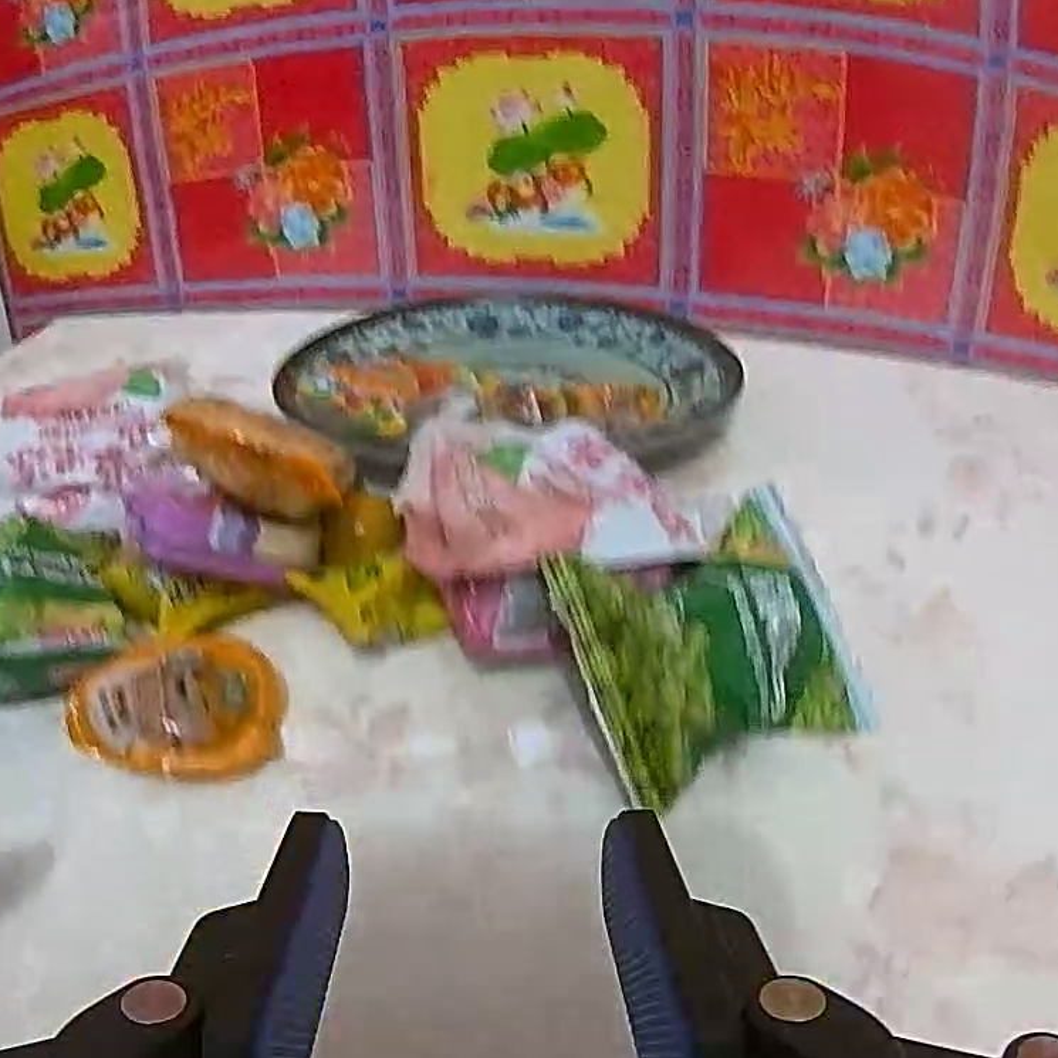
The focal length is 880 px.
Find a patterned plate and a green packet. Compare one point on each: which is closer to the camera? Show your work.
Patterned plate: pixel (347, 396), depth ≈ 28.4 cm
Green packet: pixel (733, 652), depth ≈ 16.1 cm
Compare the depths: 16.1 < 28.4
Answer: green packet
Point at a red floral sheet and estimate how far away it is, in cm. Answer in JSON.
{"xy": [993, 12], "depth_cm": 27.0}
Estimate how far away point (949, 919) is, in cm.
13.9
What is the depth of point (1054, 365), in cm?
35.9
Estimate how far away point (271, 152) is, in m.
0.412
